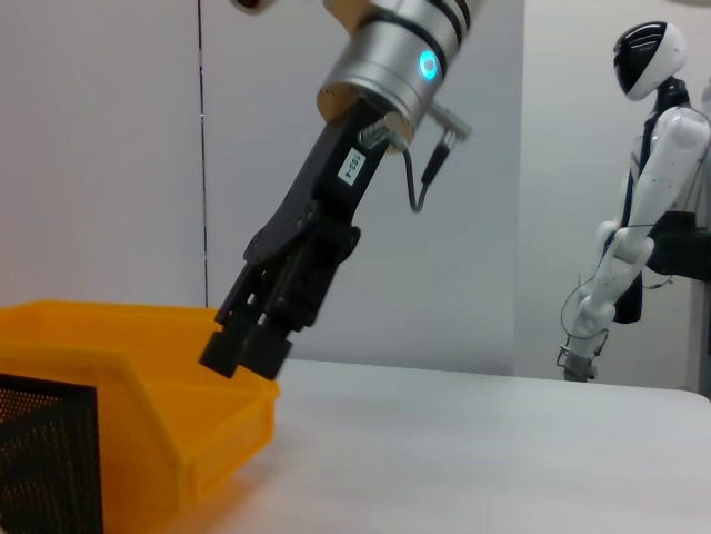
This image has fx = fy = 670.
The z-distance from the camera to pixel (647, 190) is 1.80 m.
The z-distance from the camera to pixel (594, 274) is 1.91 m.
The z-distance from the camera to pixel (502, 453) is 0.56 m.
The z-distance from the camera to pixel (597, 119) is 2.50 m.
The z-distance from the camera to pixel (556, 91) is 2.50 m.
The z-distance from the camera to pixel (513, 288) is 0.79 m.
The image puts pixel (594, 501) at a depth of 0.48 m.
